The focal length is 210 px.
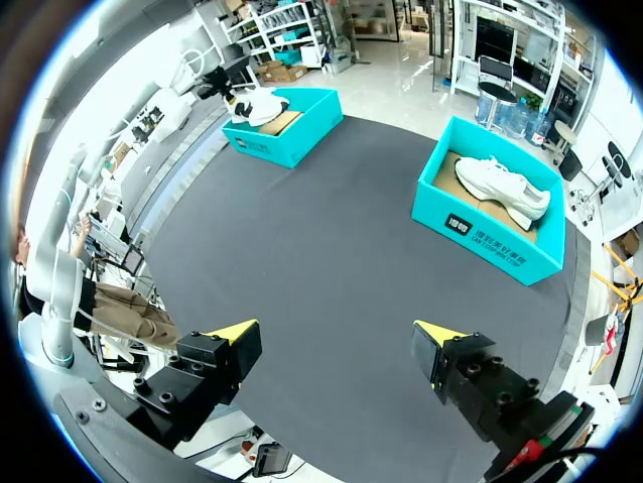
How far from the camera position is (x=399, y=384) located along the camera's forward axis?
344 mm

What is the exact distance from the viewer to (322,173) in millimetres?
615

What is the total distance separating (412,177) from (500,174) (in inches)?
9.77

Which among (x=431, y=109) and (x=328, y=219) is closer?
(x=328, y=219)

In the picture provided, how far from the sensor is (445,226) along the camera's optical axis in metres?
0.41

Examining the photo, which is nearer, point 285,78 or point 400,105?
point 400,105

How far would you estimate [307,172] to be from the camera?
24.90 inches

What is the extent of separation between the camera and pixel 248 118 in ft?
1.93

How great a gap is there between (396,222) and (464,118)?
6.963 feet

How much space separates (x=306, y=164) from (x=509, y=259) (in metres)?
0.62

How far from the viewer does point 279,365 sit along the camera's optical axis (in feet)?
1.40

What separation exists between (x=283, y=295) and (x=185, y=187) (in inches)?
30.15

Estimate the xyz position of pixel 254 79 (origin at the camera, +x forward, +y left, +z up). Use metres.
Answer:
(2.757, 1.226, 2.818)

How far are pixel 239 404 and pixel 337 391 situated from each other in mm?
276

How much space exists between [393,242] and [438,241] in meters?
0.11

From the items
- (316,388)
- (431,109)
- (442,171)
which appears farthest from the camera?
(431,109)

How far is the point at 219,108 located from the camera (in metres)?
1.22

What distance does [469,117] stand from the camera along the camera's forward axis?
62.16 inches

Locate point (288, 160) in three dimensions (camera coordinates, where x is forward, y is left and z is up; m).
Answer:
(0.626, 0.105, 0.252)

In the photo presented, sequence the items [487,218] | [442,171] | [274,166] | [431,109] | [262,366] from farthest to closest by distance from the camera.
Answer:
1. [431,109]
2. [274,166]
3. [442,171]
4. [262,366]
5. [487,218]

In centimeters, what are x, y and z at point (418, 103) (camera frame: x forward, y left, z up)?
(180.8, -104.4, 155.5)

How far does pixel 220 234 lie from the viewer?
2.082 ft

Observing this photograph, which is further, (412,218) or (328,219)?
(328,219)
